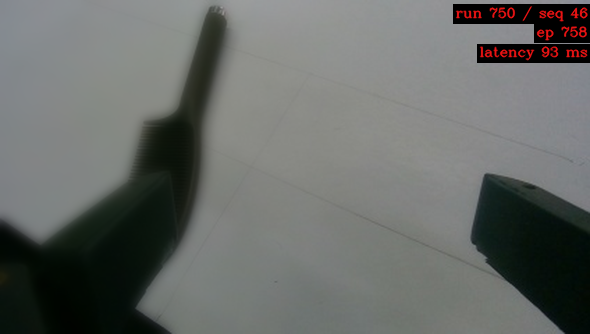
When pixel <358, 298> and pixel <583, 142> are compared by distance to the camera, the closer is pixel <358, 298>.
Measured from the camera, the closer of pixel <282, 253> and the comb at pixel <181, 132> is pixel <282, 253>.
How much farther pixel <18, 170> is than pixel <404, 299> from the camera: fifty-seven millimetres.
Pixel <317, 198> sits one hundred ninety-eight millimetres from the camera.
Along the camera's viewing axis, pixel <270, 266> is one hundred eighty-two millimetres out.
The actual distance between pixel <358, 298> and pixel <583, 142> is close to one hundred eighty-three millimetres.
